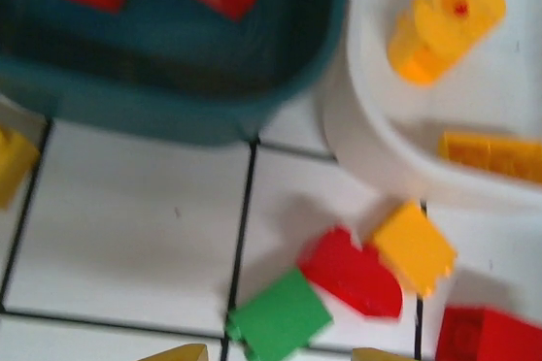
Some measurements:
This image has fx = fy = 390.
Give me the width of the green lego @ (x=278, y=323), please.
1.5 inches
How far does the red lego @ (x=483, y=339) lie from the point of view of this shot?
6.8 inches
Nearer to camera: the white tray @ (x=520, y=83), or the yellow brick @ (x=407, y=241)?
The yellow brick
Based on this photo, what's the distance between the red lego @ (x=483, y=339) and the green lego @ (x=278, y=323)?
3.7 inches
